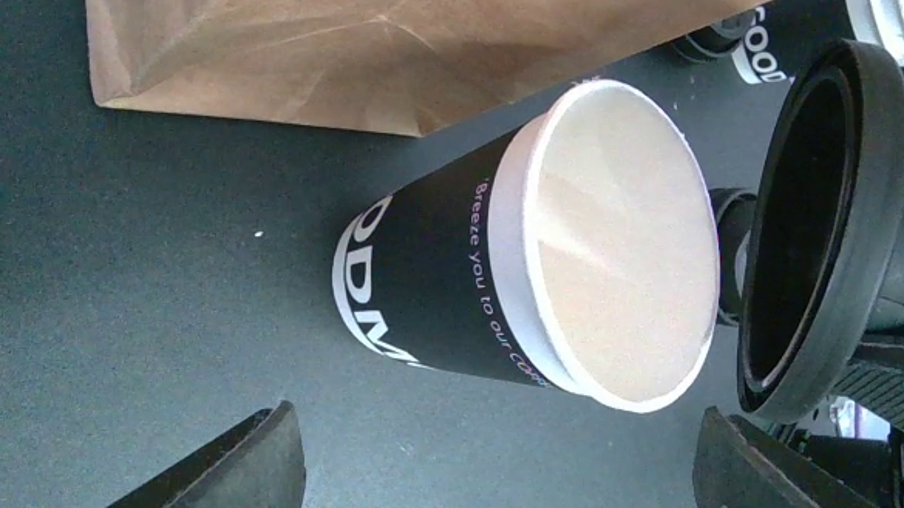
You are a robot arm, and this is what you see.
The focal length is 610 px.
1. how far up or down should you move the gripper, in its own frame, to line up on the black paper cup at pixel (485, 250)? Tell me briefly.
0.5 cm up.
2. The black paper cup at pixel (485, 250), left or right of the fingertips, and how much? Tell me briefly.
Estimate: 0.4 cm left.
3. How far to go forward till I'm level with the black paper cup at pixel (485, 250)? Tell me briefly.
5.8 cm from the fingertips.
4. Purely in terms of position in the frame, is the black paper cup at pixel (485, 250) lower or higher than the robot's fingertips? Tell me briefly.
In the frame, the black paper cup at pixel (485, 250) appears higher than the robot's fingertips.
